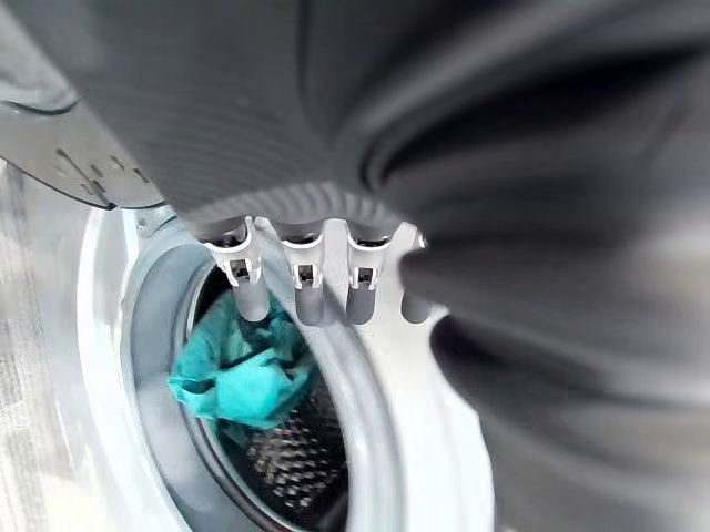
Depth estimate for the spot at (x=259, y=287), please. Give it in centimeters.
around 17.0 centimeters
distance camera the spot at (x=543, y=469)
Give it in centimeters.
around 7.4 centimeters
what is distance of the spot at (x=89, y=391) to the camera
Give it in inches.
around 18.1 inches
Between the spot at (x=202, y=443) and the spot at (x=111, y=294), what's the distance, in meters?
around 0.244 meters
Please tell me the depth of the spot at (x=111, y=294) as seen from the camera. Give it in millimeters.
around 403 millimeters
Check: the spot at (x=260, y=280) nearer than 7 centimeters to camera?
no
